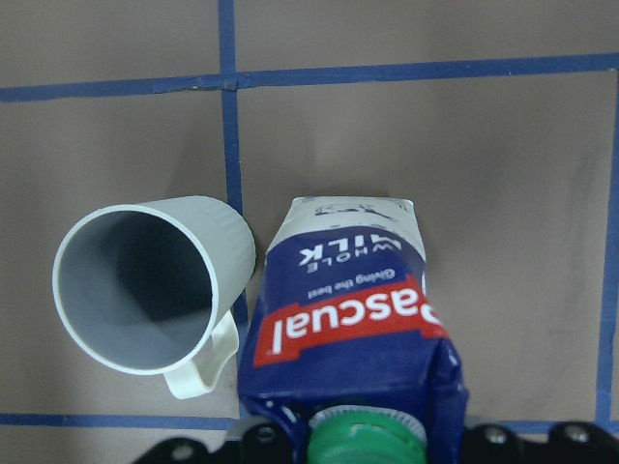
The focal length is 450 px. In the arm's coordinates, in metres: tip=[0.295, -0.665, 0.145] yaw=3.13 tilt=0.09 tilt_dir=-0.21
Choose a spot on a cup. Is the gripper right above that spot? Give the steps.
Cup: pixel (149, 275)
Where the gripper would land: (348, 297)
Gap right in the picture ≈ -0.125 m
Gap up in the picture ≈ 0.021 m
Picture right, in the arm's axes = (cos(yaw), sin(yaw)) = (cos(3.13), sin(3.13)) = (-1.000, 0.012)
Picture up, in the arm's axes = (-sin(yaw), cos(yaw)) = (-0.012, -1.000)
Move = gap right × picture right + gap up × picture up = -0.125 × (-1.000, 0.012) + 0.021 × (-0.012, -1.000) = (0.125, -0.023) m
Target = tip + move = (0.295, -0.665) + (0.125, -0.023) = (0.420, -0.688) m
Distance to move = √(0.125² + (-0.023)²) = 0.127 m
Lined up (within 0.02 m)? 0.127 ≥ 0.02, so no
